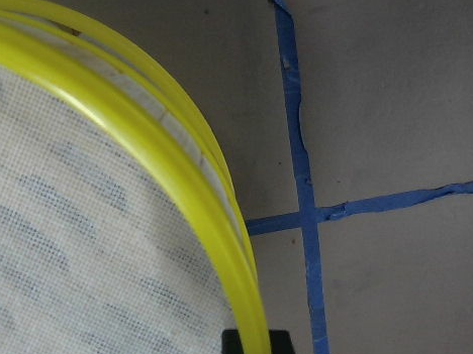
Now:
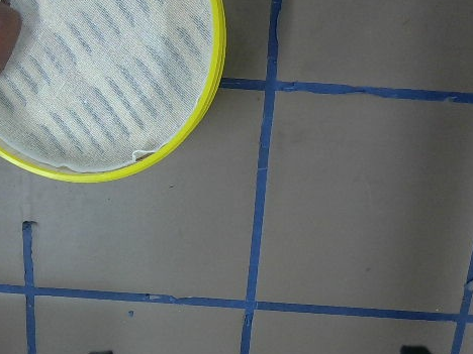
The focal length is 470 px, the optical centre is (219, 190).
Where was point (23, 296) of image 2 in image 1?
out of view
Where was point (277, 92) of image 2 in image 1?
[320, 224]
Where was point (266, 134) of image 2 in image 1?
[316, 289]
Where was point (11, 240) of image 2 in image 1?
out of view
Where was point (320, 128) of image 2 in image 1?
[396, 260]
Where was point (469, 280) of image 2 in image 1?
out of view
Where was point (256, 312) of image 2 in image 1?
out of view
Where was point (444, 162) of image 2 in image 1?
out of view
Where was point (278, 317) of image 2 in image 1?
out of view
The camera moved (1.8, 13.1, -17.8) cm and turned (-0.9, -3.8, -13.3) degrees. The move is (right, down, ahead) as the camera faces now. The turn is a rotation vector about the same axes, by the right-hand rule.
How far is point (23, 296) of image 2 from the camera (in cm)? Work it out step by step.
Same point in image 1: out of view, so can't triangulate
Depth by eye ≈ 52.6 cm
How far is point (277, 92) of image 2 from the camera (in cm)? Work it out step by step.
Same point in image 1: (320, 224)
Lens distortion: small
Corrected for the turn = (320, 224) rotated by (0.9, 3.8, 13.3) degrees = (343, 243)
Shift in y = 243 - 92 = 151 px
Pixels from centre = 243 - 190 = 53 px
Depth = (focal length · move down - pixels from centre · move ahead) / shift = (470 · 13.1 - 53 · (-17.8)) / 151 = (6157 - (-943.4)) / 151 = 7100.4 / 151 = 47.0 cm
